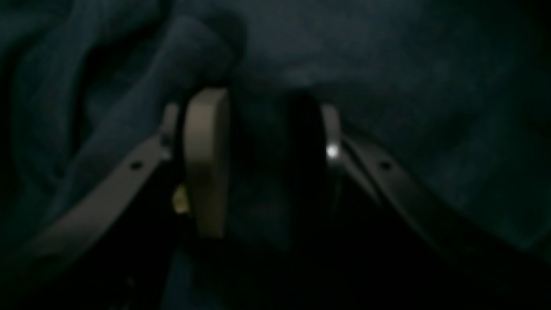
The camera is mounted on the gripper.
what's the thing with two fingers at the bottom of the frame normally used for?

It's a gripper, used for grasping and holding things.

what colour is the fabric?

dark blue-teal

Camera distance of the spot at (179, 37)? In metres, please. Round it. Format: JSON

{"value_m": 0.12}

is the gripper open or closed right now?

It's open, with a gap between the two fingers.

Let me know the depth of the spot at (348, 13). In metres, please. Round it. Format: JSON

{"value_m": 0.12}

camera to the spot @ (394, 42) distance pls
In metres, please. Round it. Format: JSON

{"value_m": 0.12}

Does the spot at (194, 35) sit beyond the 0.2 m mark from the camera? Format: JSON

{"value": false}

